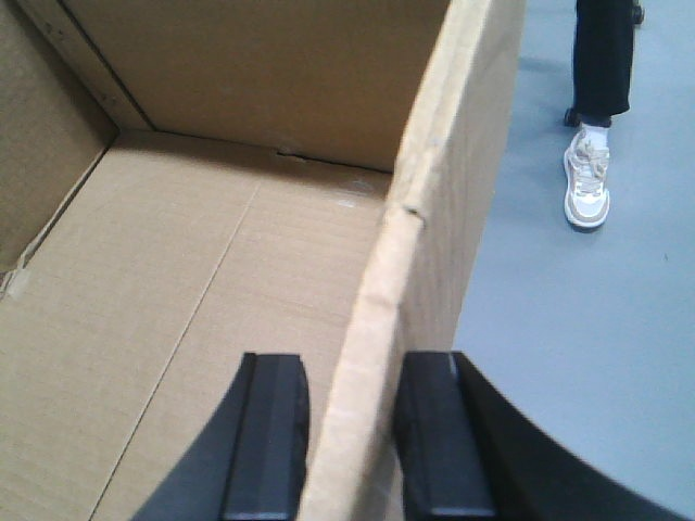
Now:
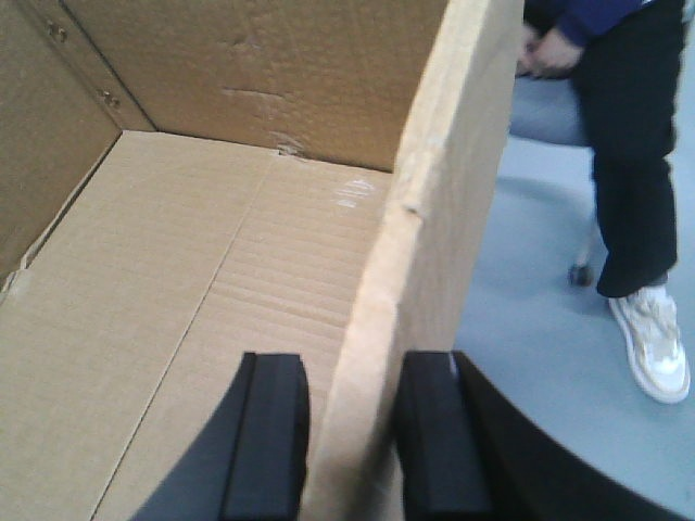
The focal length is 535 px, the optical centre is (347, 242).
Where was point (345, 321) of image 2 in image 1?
[345, 320]
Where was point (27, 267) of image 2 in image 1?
[24, 267]
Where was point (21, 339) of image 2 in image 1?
[16, 340]
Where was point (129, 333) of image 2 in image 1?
[126, 335]
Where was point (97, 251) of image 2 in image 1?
[93, 251]
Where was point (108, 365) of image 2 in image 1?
[104, 367]
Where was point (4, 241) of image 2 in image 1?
out of view
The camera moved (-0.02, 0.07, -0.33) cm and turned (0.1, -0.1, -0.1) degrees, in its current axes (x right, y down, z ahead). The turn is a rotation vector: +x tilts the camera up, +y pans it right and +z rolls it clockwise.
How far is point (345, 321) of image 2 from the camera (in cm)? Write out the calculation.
In image 1: (345, 320)
Lens distortion: small
Without the rotation = (345, 320) rotated by (-0.1, 0.1, 0.1) degrees = (346, 321)
Disparity in x = 346 - 345 = 1 px, too small to triangulate
Estimated depth: about 31.7 cm
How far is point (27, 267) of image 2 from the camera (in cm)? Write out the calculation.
In image 1: (24, 267)
Lens distortion: small
Without the rotation = (24, 267) rotated by (-0.1, 0.1, 0.1) degrees = (25, 267)
Disparity in x = 25 - 27 = -2 px, too small to triangulate
Estimated depth: about 36.6 cm
